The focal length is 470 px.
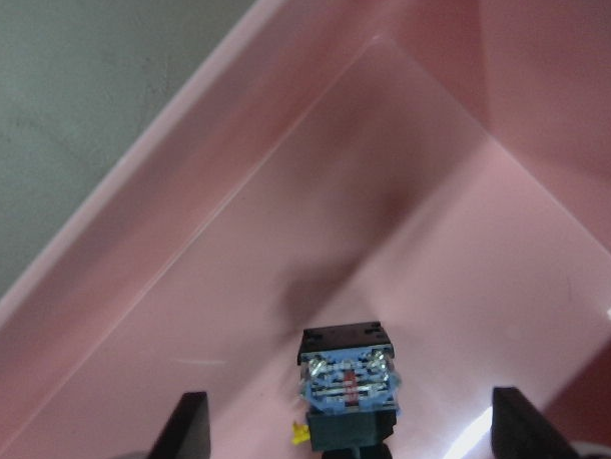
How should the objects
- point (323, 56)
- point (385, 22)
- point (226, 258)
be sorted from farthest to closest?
1. point (226, 258)
2. point (385, 22)
3. point (323, 56)

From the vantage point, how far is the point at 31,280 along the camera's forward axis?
92 mm

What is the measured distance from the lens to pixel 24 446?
0.656 ft

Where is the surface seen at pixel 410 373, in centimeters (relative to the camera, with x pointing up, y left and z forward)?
(-6.0, -4.4, 19.4)

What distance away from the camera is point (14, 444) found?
0.200 m

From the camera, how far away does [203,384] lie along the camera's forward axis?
0.196 meters

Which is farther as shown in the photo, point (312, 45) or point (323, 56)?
point (323, 56)

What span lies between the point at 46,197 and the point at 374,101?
13.7cm

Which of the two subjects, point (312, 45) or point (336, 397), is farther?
point (336, 397)

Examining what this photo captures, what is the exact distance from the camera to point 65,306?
11.9 cm

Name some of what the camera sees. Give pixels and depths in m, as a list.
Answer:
- button (348, 387): 0.165 m

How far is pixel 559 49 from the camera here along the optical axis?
0.118m

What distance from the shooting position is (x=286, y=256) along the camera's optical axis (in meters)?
0.189

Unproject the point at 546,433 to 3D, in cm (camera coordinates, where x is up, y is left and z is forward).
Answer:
(-5.1, -6.0, 11.5)

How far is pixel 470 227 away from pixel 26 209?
0.180m

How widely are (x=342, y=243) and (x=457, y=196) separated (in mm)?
50

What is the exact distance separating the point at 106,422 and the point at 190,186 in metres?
0.125

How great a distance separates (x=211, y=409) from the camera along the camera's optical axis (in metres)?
0.197
